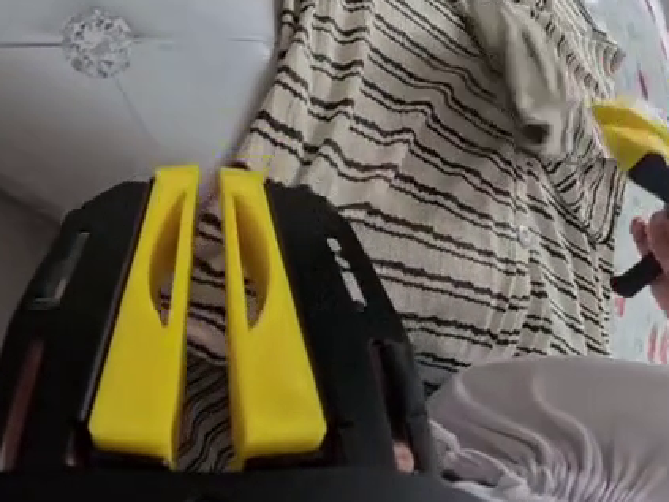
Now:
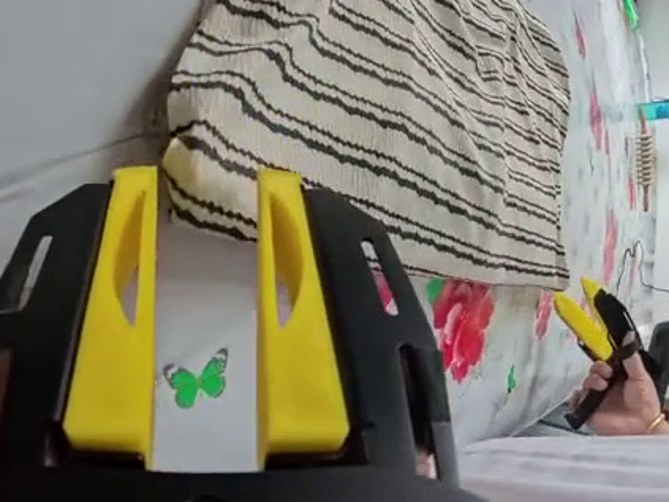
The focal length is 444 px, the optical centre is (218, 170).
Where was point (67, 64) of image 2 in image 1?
out of view
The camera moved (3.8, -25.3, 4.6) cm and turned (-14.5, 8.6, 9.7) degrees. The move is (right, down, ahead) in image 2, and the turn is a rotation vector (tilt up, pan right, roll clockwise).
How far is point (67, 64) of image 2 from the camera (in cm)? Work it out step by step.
Match in image 1: out of view, so can't triangulate
Depth ≈ 18.5 cm
